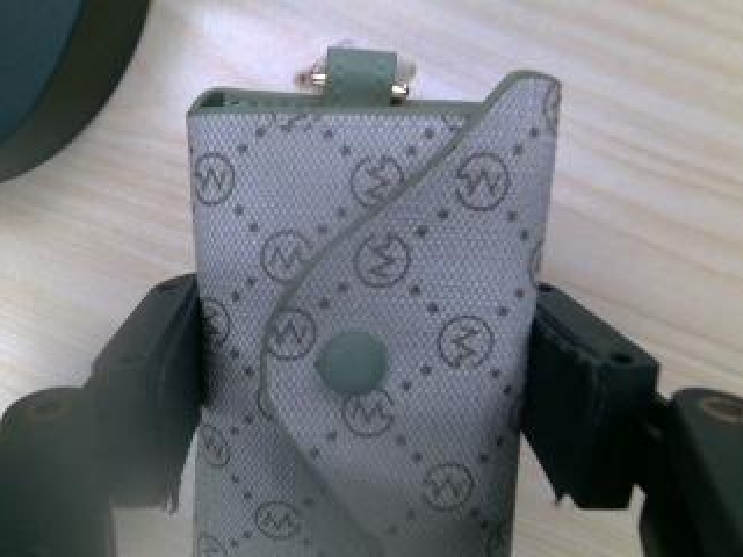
Input: Does the small green snap stud at pixel (349, 365) have a width larger than 1 inch?
Output: no
Input: I'd like the distance from the camera to the small green snap stud at pixel (349, 365). Roughly is fine. Answer in a sentence.
Output: From the viewpoint of this photo, the small green snap stud at pixel (349, 365) is 3 inches away.
Input: The small green snap stud at pixel (349, 365) from the grey patterned key pouch at pixel (370, 198), distance? Roughly is fine. Answer in a sentence.
Output: A string stretched from the small green snap stud at pixel (349, 365) to the grey patterned key pouch at pixel (370, 198) would measure 1 inch.
